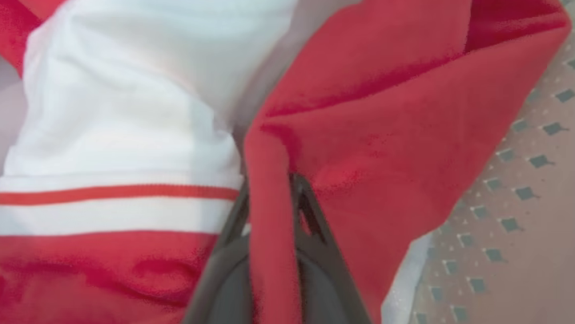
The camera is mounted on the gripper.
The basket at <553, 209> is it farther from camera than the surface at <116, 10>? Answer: Yes.
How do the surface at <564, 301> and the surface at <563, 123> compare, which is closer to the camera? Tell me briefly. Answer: The nearer one is the surface at <564, 301>.
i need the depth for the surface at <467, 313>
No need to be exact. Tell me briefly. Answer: Roughly 16 centimetres.
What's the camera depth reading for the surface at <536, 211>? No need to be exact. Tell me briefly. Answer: It's about 15 centimetres away.
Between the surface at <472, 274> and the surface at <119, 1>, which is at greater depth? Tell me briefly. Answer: It would be the surface at <472, 274>.
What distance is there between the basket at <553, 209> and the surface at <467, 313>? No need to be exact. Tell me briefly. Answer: roughly 5 centimetres
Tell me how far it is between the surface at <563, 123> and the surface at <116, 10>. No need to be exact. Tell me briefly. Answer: 16 centimetres
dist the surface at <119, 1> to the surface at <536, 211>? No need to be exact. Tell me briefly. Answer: Just about 16 centimetres.
